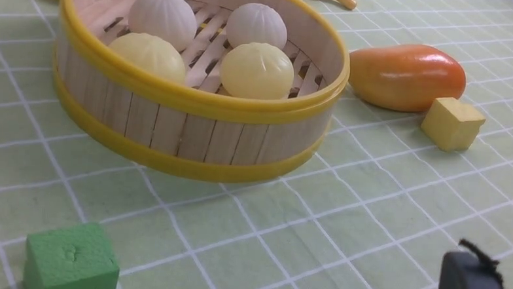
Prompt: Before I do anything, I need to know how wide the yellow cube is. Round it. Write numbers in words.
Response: two inches

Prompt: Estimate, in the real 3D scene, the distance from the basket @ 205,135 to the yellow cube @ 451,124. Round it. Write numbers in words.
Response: ten inches

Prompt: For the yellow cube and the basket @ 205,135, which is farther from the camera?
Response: the yellow cube

